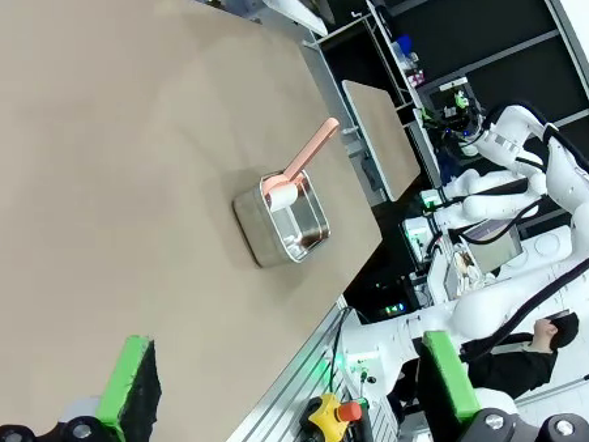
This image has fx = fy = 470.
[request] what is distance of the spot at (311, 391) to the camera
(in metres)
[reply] Roughly 0.942 metres.
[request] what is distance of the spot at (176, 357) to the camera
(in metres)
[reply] Roughly 0.446 metres.
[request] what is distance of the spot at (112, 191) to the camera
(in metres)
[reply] Roughly 0.449 metres.
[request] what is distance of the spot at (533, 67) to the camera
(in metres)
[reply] Roughly 3.606 metres.
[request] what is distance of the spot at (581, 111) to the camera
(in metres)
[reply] Roughly 3.544 metres.
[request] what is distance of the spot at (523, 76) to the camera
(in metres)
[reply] Roughly 3.658 metres.
